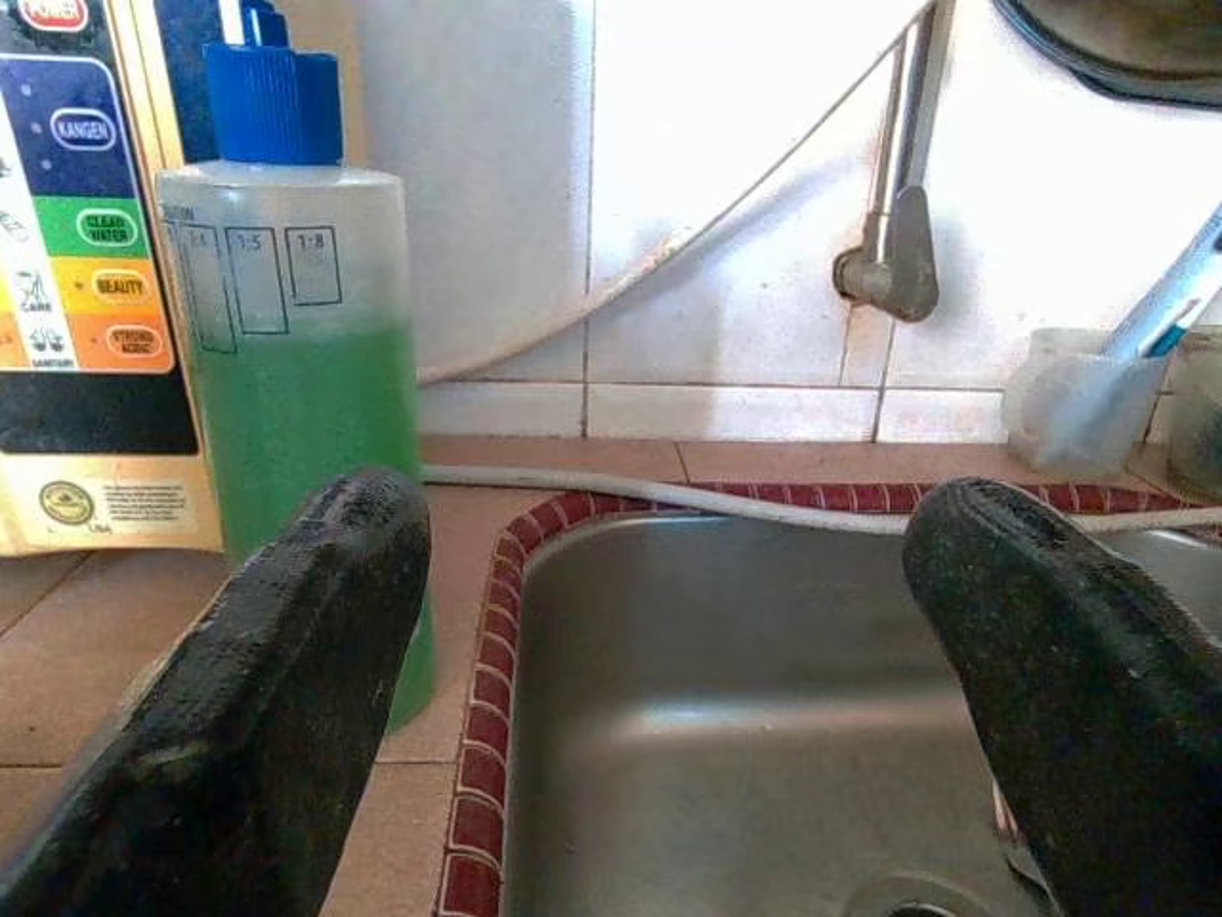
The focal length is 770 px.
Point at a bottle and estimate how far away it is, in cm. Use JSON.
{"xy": [287, 237], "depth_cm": 18.2}
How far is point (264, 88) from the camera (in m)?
0.180
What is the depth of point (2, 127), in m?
0.234
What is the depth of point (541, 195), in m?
0.425
